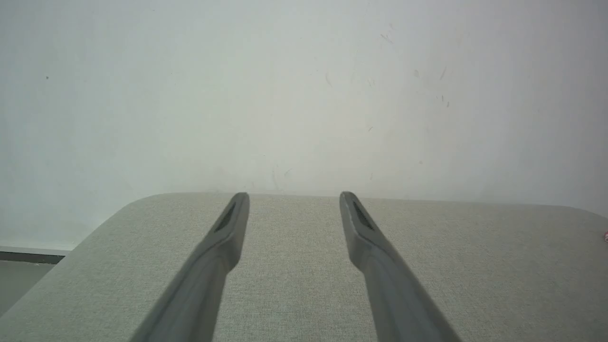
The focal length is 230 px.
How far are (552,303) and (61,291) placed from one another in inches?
22.21

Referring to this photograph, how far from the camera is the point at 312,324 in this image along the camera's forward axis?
0.742ft

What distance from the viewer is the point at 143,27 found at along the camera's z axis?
0.48m

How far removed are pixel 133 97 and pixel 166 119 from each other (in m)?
0.09

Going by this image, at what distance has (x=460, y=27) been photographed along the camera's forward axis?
489 millimetres

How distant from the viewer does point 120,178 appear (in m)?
0.63

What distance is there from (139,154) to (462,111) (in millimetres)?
820

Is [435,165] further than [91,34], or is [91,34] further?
[435,165]

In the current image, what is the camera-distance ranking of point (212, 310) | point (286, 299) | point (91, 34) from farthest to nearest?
1. point (91, 34)
2. point (286, 299)
3. point (212, 310)

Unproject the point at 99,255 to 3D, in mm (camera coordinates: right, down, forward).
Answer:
(-279, 126, 316)

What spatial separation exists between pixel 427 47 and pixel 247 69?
39.9 cm

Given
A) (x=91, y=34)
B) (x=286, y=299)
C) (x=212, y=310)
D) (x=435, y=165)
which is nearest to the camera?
(x=212, y=310)

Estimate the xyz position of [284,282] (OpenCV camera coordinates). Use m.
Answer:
(-0.020, 0.136, 0.270)

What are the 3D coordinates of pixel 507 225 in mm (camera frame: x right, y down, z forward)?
(354, 105, 390)

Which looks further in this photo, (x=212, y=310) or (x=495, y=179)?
(x=495, y=179)

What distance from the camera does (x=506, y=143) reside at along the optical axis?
0.60 meters

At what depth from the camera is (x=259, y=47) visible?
501mm

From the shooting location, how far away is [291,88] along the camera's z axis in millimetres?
536

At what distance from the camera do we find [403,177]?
0.64m

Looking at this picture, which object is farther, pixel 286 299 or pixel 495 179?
pixel 495 179

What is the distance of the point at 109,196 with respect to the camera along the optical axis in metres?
0.66

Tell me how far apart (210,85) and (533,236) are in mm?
675

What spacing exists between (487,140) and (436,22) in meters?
0.33
